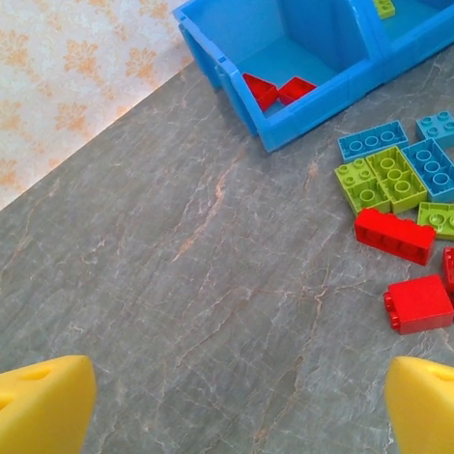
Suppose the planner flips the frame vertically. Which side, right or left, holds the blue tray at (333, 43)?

right

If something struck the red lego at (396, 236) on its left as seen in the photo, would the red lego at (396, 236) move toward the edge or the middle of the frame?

the edge

